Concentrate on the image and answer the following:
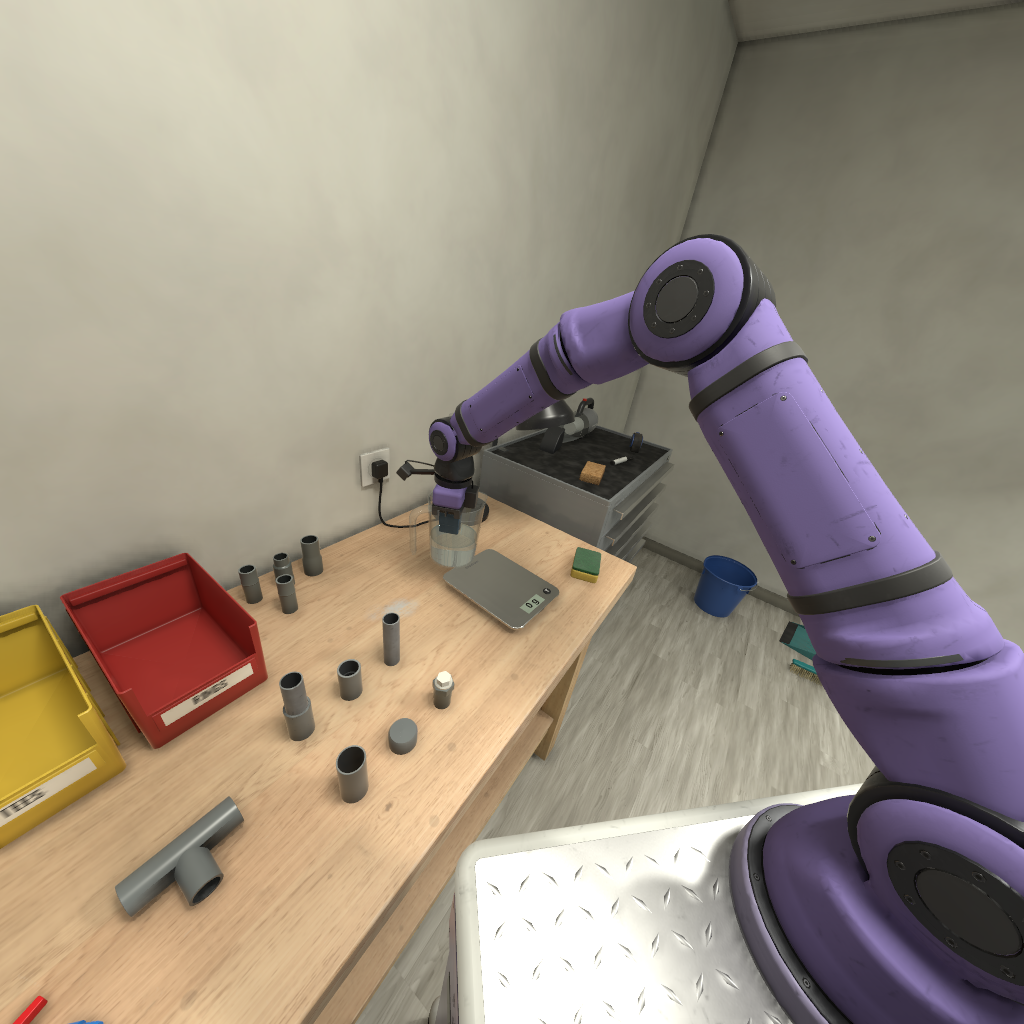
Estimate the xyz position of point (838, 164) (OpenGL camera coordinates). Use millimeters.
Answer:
(1380, 1469, -1631)

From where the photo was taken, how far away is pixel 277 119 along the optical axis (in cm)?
55.8

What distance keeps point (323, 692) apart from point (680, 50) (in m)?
2.20

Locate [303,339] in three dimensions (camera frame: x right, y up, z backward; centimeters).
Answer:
(-38.0, 31.5, -70.4)

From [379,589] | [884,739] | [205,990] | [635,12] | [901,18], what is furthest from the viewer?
[901,18]

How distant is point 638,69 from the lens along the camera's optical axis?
1.19m

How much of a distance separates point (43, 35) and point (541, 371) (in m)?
0.60

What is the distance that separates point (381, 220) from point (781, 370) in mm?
770

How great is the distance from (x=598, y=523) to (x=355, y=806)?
2.801 ft

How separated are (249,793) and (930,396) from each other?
2642mm

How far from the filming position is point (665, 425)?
238.5 cm

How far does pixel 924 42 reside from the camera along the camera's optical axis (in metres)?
1.42

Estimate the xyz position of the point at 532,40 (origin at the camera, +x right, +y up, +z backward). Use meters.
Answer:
(0.045, 1.036, -0.848)

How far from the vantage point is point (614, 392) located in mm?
2128

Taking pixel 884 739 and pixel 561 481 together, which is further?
pixel 561 481

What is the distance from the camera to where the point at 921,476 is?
1808mm

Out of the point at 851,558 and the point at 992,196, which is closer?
the point at 851,558

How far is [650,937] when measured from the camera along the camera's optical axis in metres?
0.35

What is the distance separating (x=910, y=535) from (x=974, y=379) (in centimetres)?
221.0

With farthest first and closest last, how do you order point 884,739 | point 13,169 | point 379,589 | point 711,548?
point 711,548 → point 379,589 → point 13,169 → point 884,739

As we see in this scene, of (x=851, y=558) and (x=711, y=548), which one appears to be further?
(x=711, y=548)

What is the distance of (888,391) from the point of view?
5.825 ft

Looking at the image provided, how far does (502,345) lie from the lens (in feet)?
3.86
